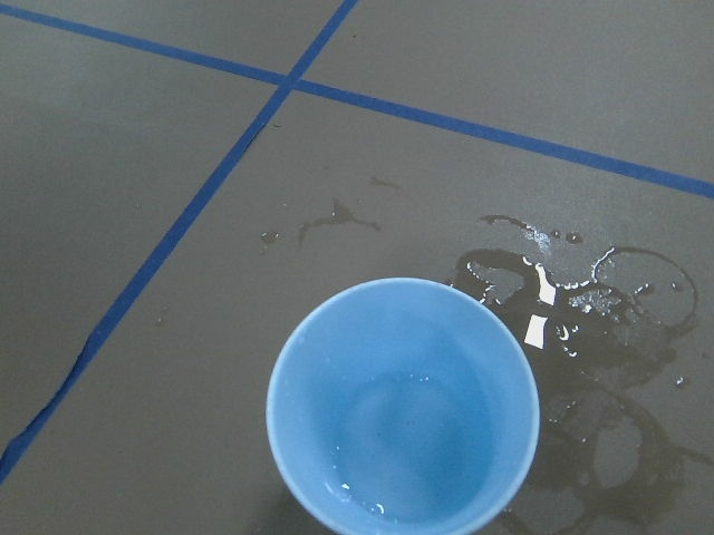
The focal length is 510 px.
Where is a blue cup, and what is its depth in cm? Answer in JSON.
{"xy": [403, 411], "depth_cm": 22.0}
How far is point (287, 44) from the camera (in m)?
0.359
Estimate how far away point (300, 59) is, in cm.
35.0
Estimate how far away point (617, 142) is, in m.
0.290
